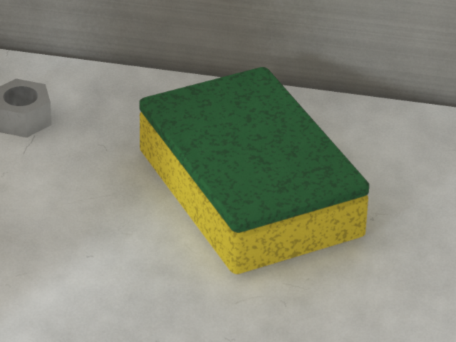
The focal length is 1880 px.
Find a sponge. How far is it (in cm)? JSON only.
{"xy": [253, 169], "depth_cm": 80.9}
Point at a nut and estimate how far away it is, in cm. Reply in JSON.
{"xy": [24, 107], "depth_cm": 86.9}
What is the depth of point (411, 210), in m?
0.836
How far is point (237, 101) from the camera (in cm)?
84.9
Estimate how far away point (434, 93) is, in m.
0.905
